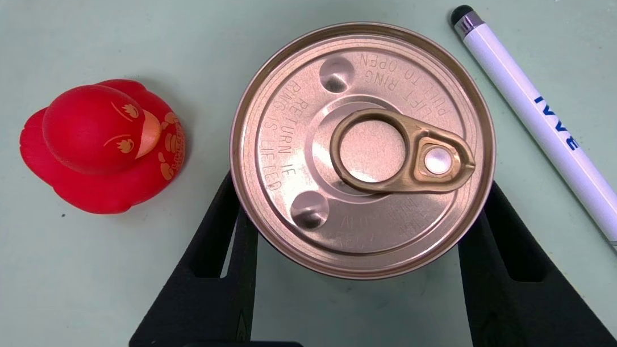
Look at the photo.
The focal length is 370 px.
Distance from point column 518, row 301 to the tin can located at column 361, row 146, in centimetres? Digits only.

4.9

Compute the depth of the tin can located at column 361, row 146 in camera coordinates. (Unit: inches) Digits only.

3.7

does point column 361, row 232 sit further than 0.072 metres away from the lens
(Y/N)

Y.

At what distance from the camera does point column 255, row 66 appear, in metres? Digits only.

0.141

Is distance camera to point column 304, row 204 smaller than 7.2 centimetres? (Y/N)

N.

